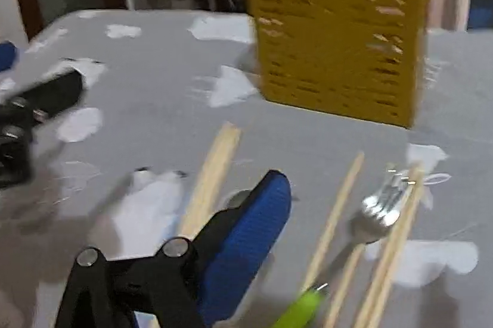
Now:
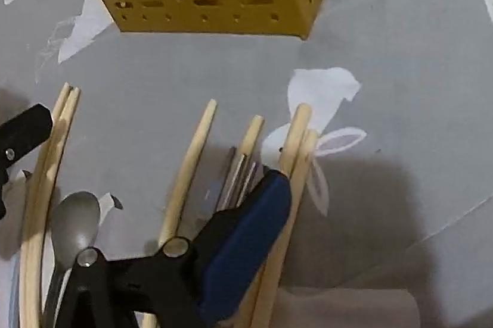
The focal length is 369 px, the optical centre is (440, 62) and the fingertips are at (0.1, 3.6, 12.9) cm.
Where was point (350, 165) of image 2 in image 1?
[444, 189]
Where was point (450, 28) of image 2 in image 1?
[492, 132]
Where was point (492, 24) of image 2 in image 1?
out of view
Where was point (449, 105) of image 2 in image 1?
[492, 167]
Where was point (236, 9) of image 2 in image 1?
[371, 105]
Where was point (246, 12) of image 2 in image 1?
[377, 107]
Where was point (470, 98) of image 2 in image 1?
out of view
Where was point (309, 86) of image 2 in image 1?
[418, 152]
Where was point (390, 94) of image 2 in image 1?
[462, 159]
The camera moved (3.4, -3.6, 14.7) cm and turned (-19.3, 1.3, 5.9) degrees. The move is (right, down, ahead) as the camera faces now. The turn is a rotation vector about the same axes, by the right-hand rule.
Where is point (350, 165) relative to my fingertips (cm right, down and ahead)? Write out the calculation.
In image 1: (444, 189)
Lens distortion: small
With the camera's turn undone = (444, 189) rotated by (19.3, -1.3, -5.9) degrees = (442, 60)
Disparity in y = 60 - 165 = -105 px
Pixels from centre = 60 - 62 = -2 px
Depth = (focal length * move down - pixels from centre * move ahead) / disparity = (369 * (-3.6) - (-2) * 14.7) / (-105) = (-1328.4 - (-29.4)) / (-105) = -1299 / (-105) = 12.4 cm
Right of the camera ≈ -3.2 cm
Down from the camera ≈ 3.6 cm
Offset = (right, down, depth) - fingertips = (-3.2, 3.6, 12.4) - (0.1, 3.6, 12.9) = (-3.3, 0.0, -0.5) cm
Between the fingers? maybe
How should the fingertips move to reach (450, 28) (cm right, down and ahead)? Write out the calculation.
In image 1: (492, 132)
Lens distortion: small
With the camera's turn undone = (492, 132) rotated by (19.3, -1.3, -5.9) degrees = (484, 1)
Disparity in x = 484 - 450 = 34 px
Pixels from centre = 484 - 440 = 44 px
Depth = (focal length * move right - pixels from centre * move ahead) / disparity = (369 * 3.4 - 44 * 14.7) / 34 = (1254.6 - 646.8) / 34 = 607.8 / 34 = 17.9 cm
Right of the camera = (x - centre x) * depth / focal length = (450 - 440) * 17.9 / 369 = 0.5 cm
Down from the camera = (y - centre y) * depth / focal length = (28 - 62) * 17.9 / 369 = -1.6 cm
Offset = (right, down, depth) - fingertips = (0.5, -1.6, 17.9) - (0.1, 3.6, 12.9) = (0.4, -5.2, 5.0) cm
Between the fingers? no
